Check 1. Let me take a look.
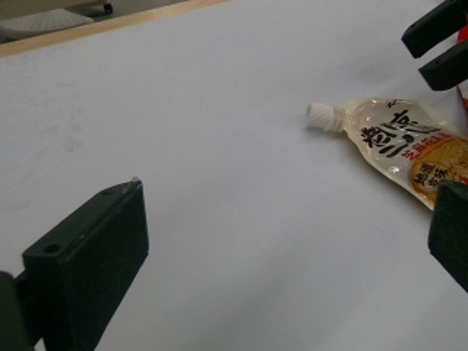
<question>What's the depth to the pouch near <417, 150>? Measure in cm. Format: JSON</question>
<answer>{"result_cm": 20.6}</answer>
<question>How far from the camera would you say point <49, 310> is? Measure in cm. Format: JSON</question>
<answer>{"result_cm": 6.4}</answer>
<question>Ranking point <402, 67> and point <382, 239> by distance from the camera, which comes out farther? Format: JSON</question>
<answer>{"result": "point <402, 67>"}</answer>
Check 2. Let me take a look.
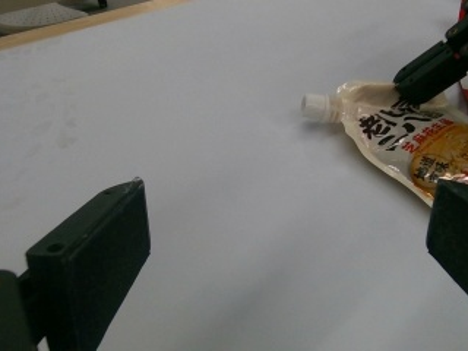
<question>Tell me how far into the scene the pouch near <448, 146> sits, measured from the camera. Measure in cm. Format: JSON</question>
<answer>{"result_cm": 19.2}</answer>
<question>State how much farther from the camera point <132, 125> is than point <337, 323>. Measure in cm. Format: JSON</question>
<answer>{"result_cm": 10.4}</answer>
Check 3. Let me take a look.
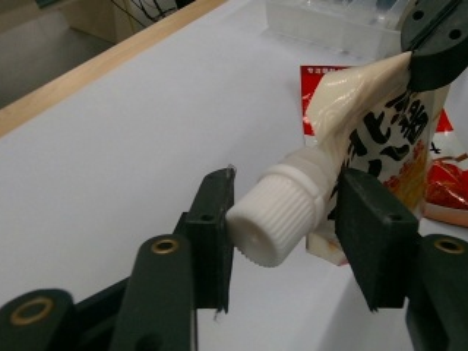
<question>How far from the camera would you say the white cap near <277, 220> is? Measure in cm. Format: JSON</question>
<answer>{"result_cm": 7.7}</answer>
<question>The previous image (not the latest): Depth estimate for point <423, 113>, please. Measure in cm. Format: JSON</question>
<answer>{"result_cm": 22.5}</answer>
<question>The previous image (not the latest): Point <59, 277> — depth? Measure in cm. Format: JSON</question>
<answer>{"result_cm": 6.1}</answer>
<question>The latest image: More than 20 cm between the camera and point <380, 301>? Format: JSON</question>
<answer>{"result": false}</answer>
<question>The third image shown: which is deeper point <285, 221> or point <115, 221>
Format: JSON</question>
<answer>{"result": "point <115, 221>"}</answer>
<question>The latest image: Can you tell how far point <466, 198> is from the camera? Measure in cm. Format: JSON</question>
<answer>{"result_cm": 24.9}</answer>
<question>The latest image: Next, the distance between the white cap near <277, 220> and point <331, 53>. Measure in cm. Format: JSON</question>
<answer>{"result_cm": 43.2}</answer>
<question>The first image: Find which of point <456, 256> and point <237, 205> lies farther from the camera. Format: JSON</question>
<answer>{"result": "point <237, 205>"}</answer>
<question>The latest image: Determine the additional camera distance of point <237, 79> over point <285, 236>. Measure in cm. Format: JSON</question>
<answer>{"result_cm": 33.9}</answer>
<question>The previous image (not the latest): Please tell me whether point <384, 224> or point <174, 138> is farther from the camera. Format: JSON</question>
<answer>{"result": "point <174, 138>"}</answer>
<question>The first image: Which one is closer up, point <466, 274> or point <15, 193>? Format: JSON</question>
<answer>{"result": "point <466, 274>"}</answer>
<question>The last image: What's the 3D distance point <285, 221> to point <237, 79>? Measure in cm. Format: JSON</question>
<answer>{"result_cm": 36.5}</answer>
